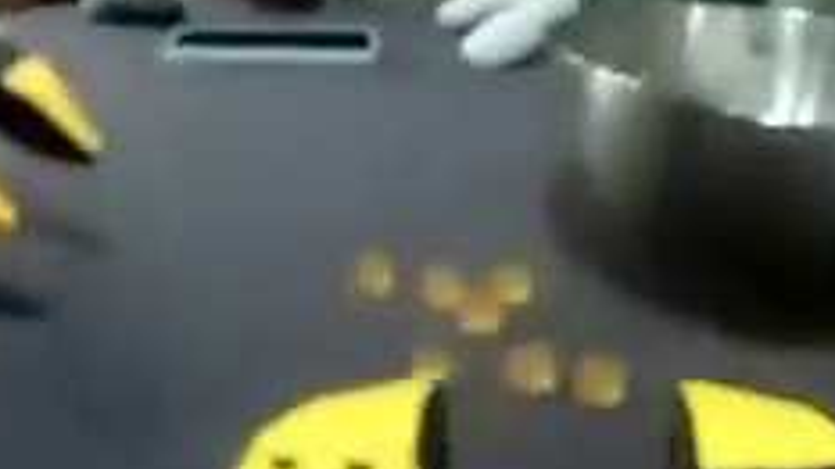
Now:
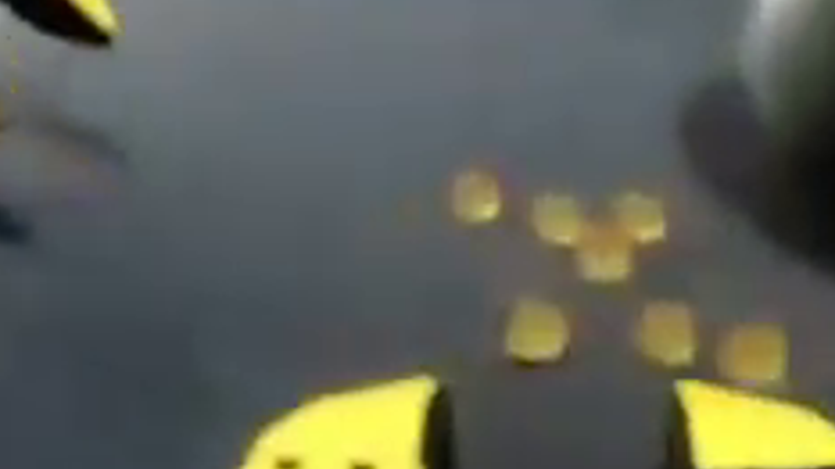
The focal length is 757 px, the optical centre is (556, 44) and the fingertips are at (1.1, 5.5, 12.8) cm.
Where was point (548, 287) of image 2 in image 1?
[437, 339]
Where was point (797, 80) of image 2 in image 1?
[629, 171]
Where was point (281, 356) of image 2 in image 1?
[226, 411]
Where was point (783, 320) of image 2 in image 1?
[622, 354]
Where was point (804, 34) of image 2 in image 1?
[629, 135]
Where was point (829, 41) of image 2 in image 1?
[649, 142]
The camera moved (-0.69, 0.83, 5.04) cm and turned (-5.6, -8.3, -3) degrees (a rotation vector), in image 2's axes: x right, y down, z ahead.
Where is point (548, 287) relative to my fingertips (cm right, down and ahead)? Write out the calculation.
Same point in image 1: (437, 339)
Lens distortion: too large to triangulate
Depth: about 19.1 cm
Right of the camera: about -0.2 cm
Down from the camera: about 6.4 cm
From the fingertips = (right, down, depth) - fingertips = (-0.2, 6.4, 19.1) - (1.1, 5.5, 12.8) = (-1.3, 0.9, 6.3) cm
Between the fingers? no
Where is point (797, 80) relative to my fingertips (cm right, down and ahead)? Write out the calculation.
Same point in image 1: (629, 171)
Lens distortion: too large to triangulate
Depth: about 20.3 cm
Right of the camera: about 6.7 cm
Down from the camera: about 1.0 cm
From the fingertips = (right, down, depth) - fingertips = (6.7, 1.0, 20.3) - (1.1, 5.5, 12.8) = (5.6, -4.5, 7.5) cm
Between the fingers? no
